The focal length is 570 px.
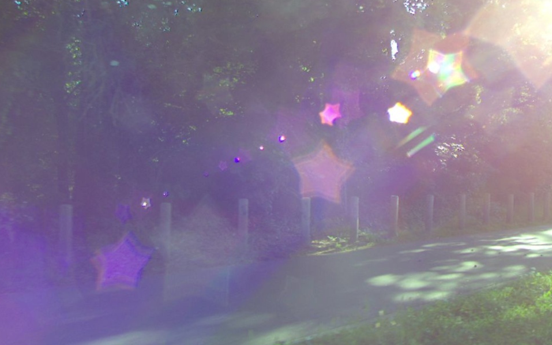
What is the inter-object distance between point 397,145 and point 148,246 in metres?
10.7

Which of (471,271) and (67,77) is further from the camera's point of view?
(471,271)

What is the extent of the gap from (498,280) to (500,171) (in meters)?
18.2

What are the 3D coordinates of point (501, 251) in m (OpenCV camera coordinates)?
(4.19, 1.44, 11.71)

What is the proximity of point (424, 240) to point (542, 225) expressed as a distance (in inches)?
243

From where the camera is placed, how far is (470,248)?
11.8 meters

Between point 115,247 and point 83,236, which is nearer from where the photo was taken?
point 115,247

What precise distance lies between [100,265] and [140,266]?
0.61 meters

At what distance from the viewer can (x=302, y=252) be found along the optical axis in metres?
10.2

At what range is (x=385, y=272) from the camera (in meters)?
8.71

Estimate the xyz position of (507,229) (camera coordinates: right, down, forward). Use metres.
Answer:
(5.88, 1.42, 16.01)

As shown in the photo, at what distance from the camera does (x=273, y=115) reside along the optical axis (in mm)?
11905

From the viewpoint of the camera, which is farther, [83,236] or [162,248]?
[83,236]

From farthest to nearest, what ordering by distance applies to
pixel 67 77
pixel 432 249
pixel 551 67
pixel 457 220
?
pixel 551 67, pixel 457 220, pixel 432 249, pixel 67 77

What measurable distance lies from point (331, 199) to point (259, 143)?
190 inches

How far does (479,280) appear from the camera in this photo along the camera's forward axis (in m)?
8.53

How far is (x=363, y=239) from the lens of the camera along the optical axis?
1220cm

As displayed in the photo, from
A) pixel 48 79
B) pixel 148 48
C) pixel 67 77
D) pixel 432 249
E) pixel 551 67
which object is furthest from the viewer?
pixel 551 67

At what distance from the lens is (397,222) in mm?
15132

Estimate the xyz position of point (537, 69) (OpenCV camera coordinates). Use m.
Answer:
(7.67, -2.97, 18.68)

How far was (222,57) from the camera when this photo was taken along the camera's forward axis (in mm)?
13106

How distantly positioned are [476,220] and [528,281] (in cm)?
949

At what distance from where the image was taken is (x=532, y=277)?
8483 mm
